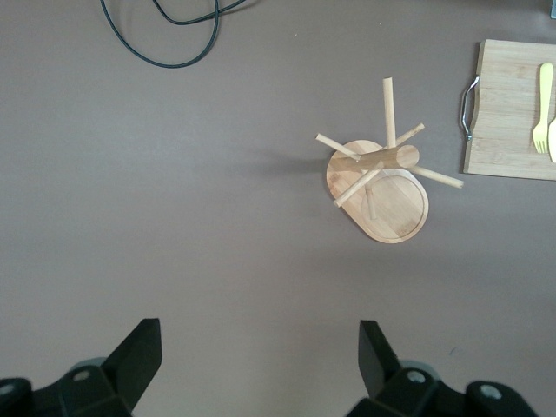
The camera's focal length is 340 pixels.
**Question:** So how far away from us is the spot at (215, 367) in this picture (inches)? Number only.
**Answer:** 26.8

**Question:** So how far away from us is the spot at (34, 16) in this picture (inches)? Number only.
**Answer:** 23.7

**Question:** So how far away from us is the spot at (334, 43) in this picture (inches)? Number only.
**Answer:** 24.1

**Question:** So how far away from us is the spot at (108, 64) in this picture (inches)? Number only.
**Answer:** 24.2

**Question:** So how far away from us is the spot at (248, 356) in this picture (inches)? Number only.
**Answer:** 26.7

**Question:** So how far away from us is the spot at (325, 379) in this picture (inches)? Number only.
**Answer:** 27.0

